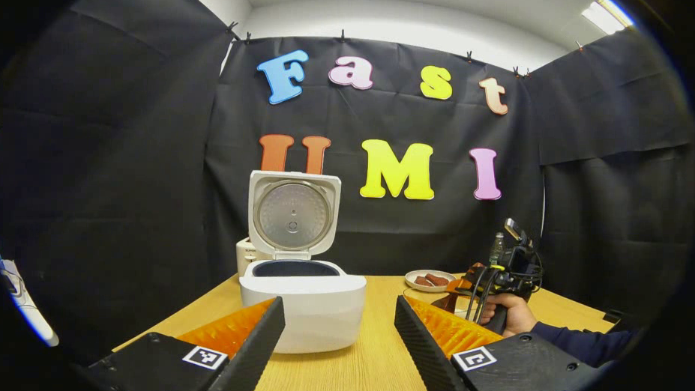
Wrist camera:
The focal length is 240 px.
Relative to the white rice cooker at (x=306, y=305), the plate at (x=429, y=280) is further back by 49 cm.
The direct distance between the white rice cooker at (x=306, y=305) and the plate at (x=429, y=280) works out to 64 cm.
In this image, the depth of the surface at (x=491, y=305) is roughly 29 cm.
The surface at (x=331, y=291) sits 34 cm from the camera.
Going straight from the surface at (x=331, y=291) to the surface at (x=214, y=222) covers 81 cm.
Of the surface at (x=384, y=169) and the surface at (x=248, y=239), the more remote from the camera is the surface at (x=384, y=169).
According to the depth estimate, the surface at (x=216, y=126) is 93 cm from the camera.
